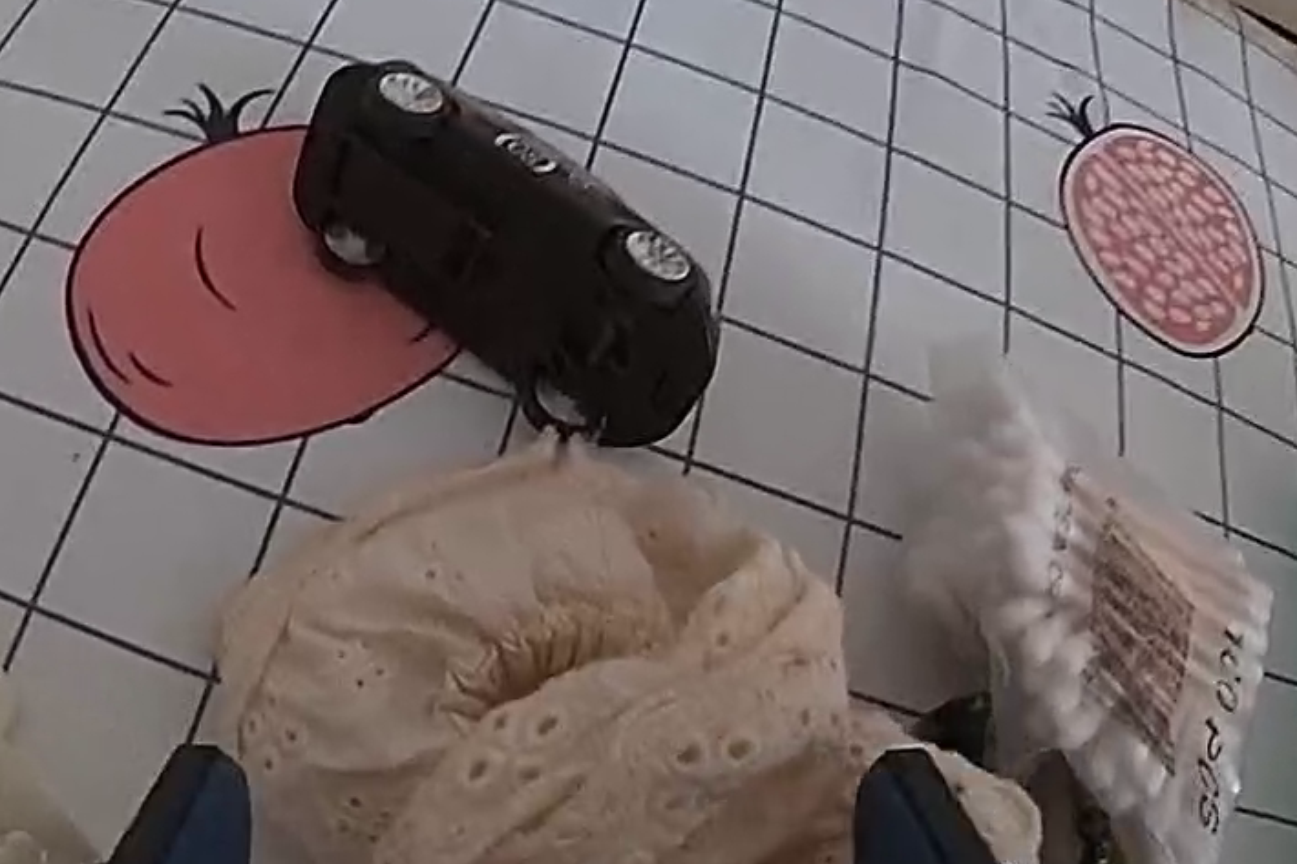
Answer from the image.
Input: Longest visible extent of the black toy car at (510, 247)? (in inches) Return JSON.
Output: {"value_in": 2.9}
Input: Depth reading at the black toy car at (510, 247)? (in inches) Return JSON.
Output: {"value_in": 6.2}
